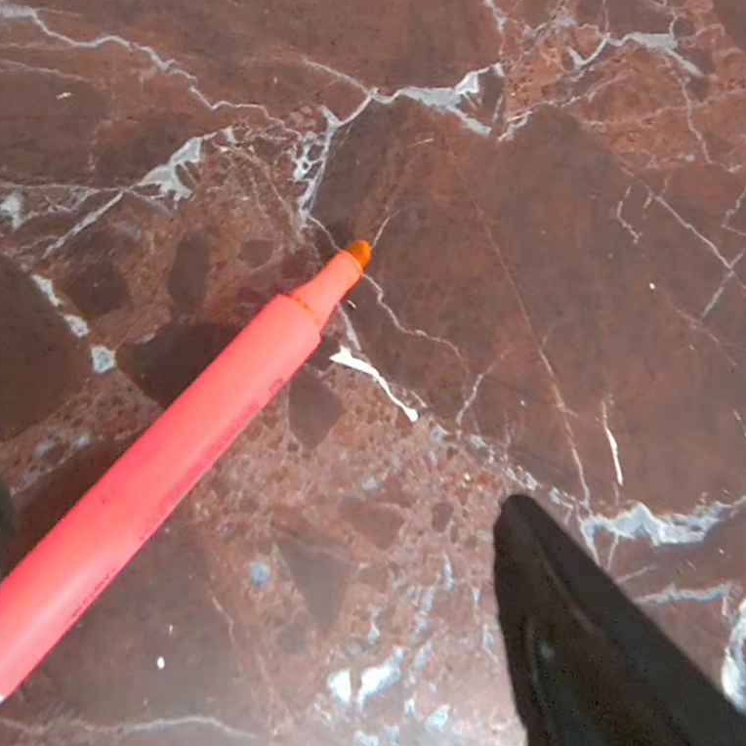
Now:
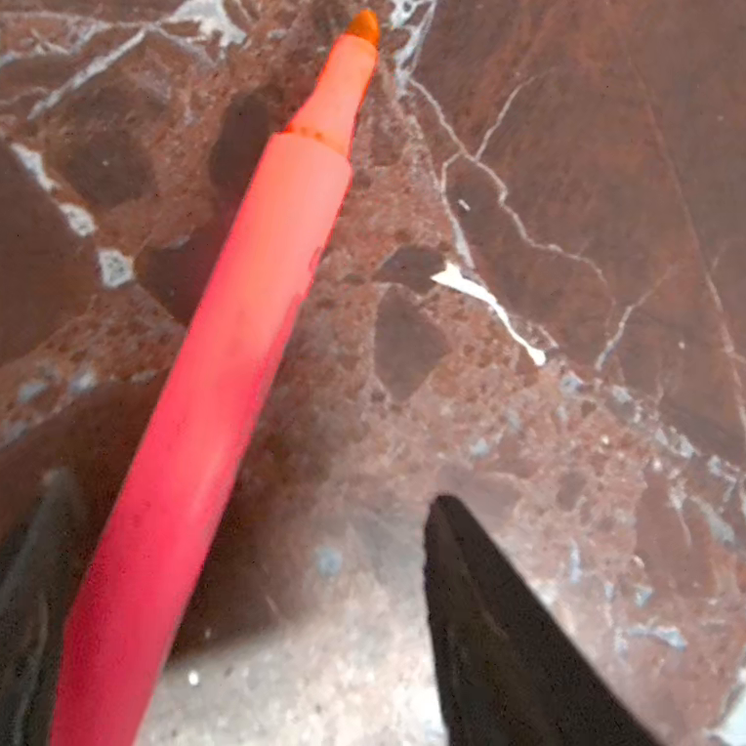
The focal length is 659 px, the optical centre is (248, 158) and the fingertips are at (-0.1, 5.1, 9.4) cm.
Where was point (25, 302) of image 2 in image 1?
[40, 385]
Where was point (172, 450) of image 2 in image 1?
[130, 478]
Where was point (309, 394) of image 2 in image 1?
[242, 447]
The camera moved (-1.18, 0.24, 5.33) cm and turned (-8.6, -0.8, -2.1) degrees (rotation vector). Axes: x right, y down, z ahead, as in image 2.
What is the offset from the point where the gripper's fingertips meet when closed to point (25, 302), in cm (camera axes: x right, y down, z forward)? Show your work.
Same point in image 1: (40, 385)
Lens distortion: small, but non-square pixels can throw off triangulation
Depth by eye ≈ 10.4 cm
Right of the camera ≈ -3.5 cm
Down from the camera ≈ 2.1 cm
Offset = (right, down, depth) - fingertips = (-3.5, 2.1, 10.4) - (-0.1, 5.1, 9.4) = (-3.4, -3.0, 1.0) cm
Between the fingers? no
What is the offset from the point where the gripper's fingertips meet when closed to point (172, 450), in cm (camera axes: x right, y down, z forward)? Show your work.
Same point in image 1: (130, 478)
Lens distortion: small, but non-square pixels can throw off triangulation
Depth by eye ≈ 9.3 cm
Right of the camera ≈ -1.1 cm
Down from the camera ≈ 3.9 cm
Offset = (right, down, depth) - fingertips = (-1.1, 3.9, 9.3) - (-0.1, 5.1, 9.4) = (-1.0, -1.2, -0.1) cm
Between the fingers? maybe
